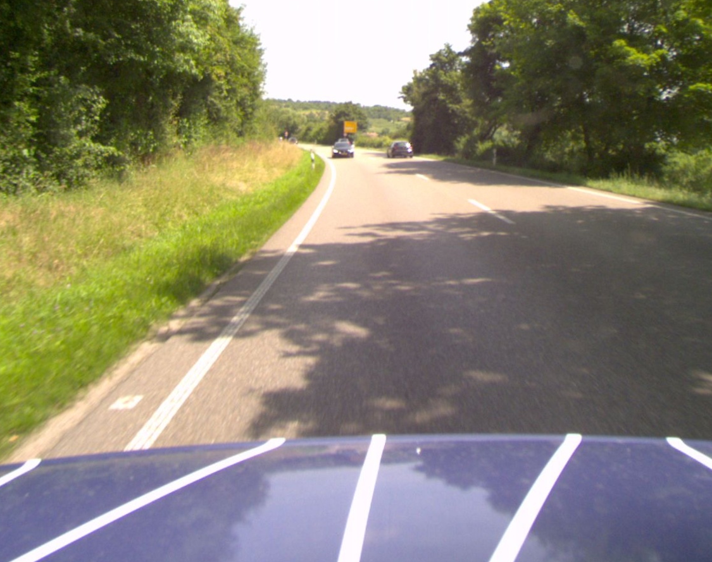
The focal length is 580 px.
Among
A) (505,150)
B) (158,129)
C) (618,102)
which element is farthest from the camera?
(505,150)

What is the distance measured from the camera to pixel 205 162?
20.5 meters

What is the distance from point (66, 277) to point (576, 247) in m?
7.09

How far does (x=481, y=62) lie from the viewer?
30266 mm

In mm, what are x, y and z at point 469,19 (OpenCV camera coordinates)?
(6708, -15246, 31371)

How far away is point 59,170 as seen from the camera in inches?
472

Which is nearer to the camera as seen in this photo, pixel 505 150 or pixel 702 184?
pixel 505 150

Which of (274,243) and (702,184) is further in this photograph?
(702,184)

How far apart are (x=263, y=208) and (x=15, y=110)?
5324 millimetres

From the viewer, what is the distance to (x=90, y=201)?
40.4 feet

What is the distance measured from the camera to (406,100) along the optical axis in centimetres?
5930

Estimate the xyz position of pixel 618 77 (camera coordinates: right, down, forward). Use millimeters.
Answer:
(8648, -6592, 17645)

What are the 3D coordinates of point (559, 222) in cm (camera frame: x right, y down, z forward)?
(388, -112, 1087)

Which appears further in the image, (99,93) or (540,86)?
(540,86)

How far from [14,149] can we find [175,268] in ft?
17.8

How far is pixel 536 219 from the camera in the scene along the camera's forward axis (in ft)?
37.4

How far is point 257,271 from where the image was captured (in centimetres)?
785

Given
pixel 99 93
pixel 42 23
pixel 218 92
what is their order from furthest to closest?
1. pixel 218 92
2. pixel 99 93
3. pixel 42 23

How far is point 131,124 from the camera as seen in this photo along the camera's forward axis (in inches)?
623

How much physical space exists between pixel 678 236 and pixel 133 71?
1272cm

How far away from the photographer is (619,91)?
67.0 ft

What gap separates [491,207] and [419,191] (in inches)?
196

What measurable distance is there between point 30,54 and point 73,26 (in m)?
2.12
